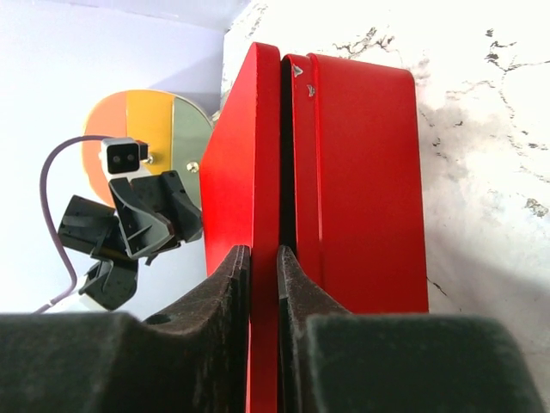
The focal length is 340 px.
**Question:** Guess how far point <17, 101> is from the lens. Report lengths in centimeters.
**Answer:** 65.3 centimetres

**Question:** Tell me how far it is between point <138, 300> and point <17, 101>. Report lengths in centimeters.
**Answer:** 51.5 centimetres

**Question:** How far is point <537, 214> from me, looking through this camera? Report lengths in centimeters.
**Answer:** 11.3 centimetres

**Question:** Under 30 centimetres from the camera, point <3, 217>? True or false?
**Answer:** false

